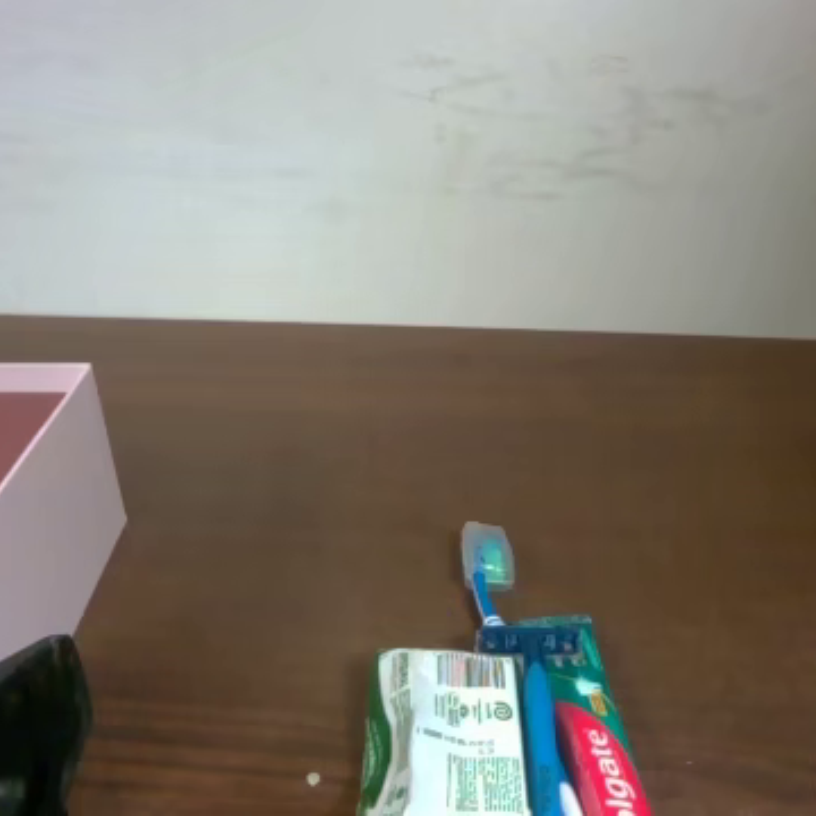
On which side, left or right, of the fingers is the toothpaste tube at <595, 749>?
right

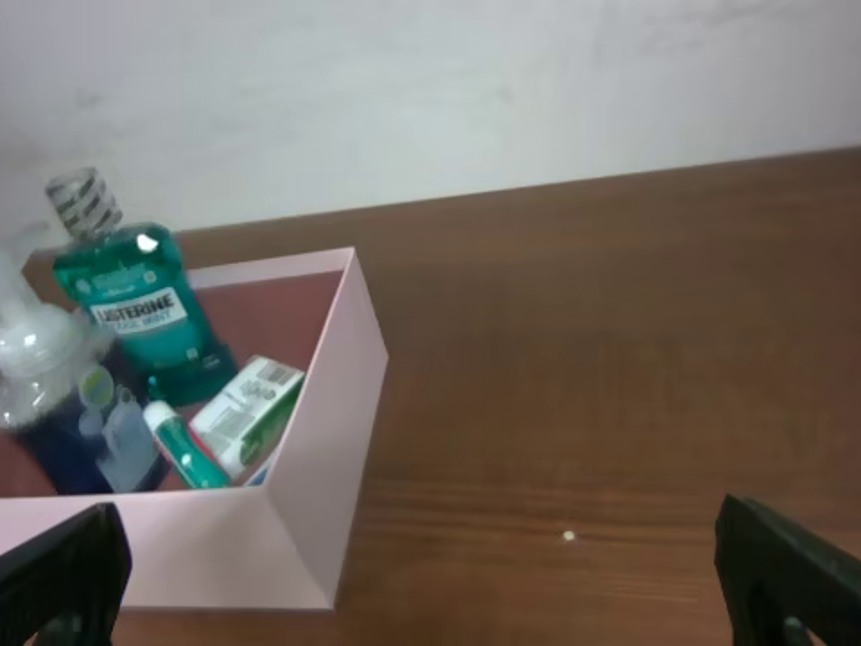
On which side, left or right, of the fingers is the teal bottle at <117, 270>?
left

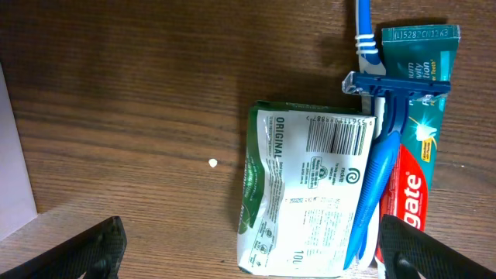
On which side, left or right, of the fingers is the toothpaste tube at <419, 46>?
right

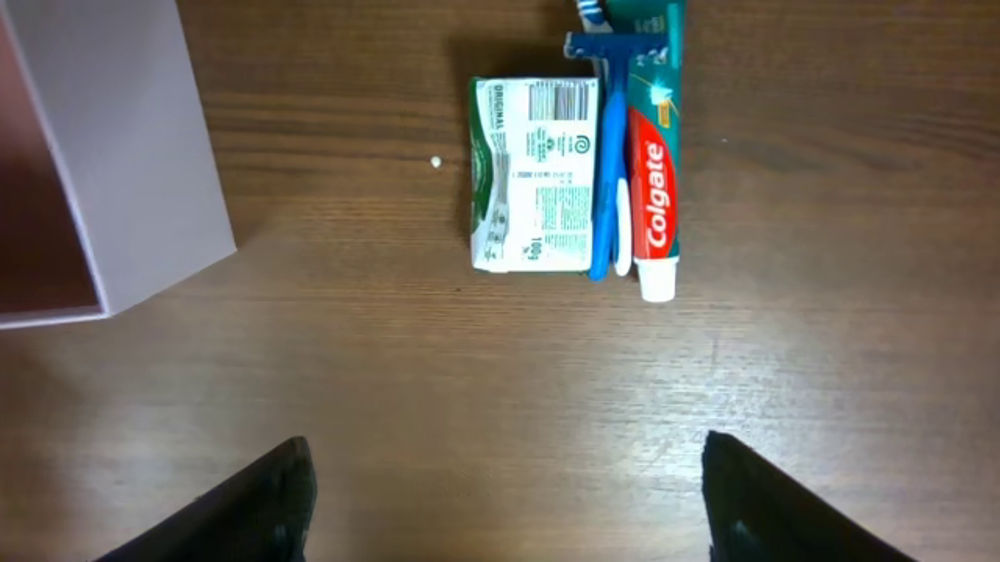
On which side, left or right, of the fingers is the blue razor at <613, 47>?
right

